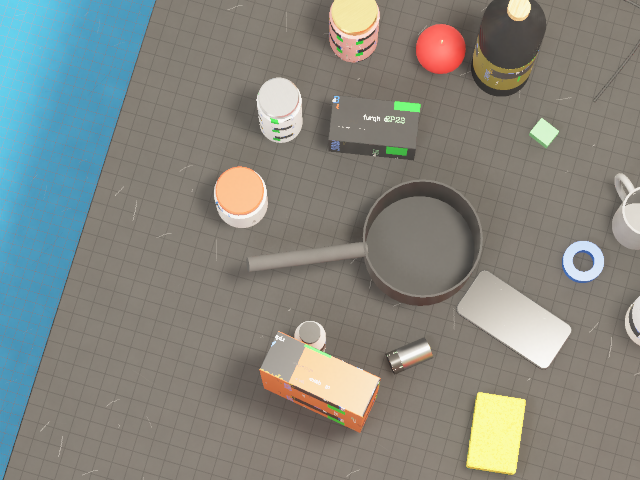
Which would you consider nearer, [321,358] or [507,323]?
[321,358]

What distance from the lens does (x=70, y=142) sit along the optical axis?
3.791 meters

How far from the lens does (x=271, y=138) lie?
10.152ft

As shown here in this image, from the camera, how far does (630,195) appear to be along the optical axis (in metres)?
2.991

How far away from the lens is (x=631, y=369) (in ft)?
10.012

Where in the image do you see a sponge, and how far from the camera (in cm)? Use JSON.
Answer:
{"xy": [495, 433], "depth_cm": 299.8}

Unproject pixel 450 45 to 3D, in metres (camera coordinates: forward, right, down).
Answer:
(3.073, 0.190, -0.283)

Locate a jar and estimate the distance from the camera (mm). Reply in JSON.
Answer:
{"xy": [354, 29], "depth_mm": 2990}

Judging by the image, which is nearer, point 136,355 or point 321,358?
point 321,358

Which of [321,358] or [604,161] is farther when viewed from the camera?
[604,161]

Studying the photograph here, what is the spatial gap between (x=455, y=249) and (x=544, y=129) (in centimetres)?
22.0

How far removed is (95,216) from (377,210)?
1.359 ft

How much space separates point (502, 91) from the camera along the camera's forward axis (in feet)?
10.158

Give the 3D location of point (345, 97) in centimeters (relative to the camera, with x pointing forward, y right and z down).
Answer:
(305.0, 3.7, -20.6)

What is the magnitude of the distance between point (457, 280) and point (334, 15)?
16.72 inches

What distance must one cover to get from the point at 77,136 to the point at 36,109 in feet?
0.295

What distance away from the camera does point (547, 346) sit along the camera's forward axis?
3050 millimetres

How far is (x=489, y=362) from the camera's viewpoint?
3054mm

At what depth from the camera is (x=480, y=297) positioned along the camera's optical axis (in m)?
3.063
